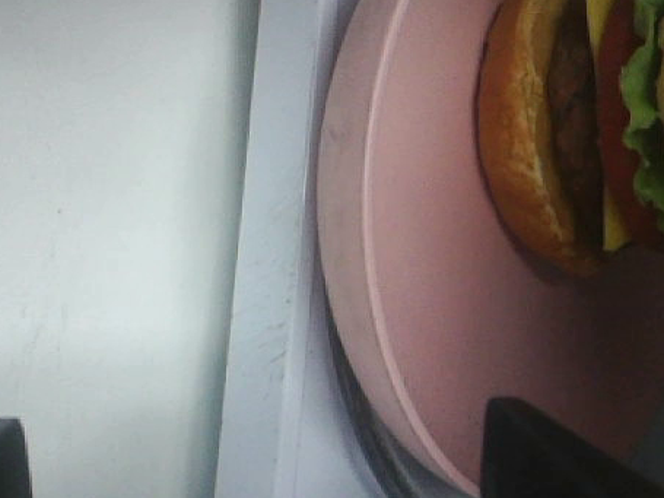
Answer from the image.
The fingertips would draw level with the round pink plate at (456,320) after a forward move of 13.0 centimeters.
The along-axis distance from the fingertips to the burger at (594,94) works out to 12.6 centimeters.
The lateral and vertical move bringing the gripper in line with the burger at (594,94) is 10.9 centimeters right and 4.2 centimeters up.
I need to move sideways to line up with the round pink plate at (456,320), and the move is 7.6 centimeters right.
